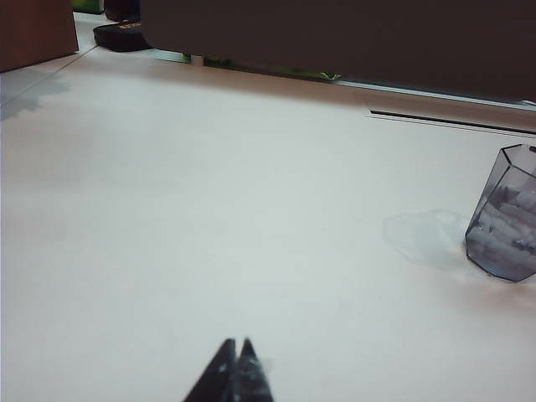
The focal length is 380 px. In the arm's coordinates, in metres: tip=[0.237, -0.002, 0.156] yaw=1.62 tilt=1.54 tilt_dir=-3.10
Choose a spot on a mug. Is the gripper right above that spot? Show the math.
Mug: pixel (506, 216)
Spot straight below the gripper: below the picture
Error right in the picture ~ 0.211 m
Error up in the picture ~ 0.209 m
Picture right, in the arm's axes = (cos(yaw), sin(yaw)) = (cos(1.62), sin(1.62)) = (-0.049, 0.999)
Picture up, in the arm's axes = (-sin(yaw), cos(yaw)) = (-0.999, -0.049)
Move = error right * picture right + error up * picture up = 0.211 * (-0.049, 0.999) + 0.209 * (-0.999, -0.049) = (-0.219, 0.201) m
Target = tip + move = (0.237, -0.002) + (-0.219, 0.201) = (0.018, 0.199) m
Length of the move = sqrt((-0.219)**2 + 0.201**2) = 0.297 m
Lined up (within 0.02 m)? 0.297 >= 0.02, so no
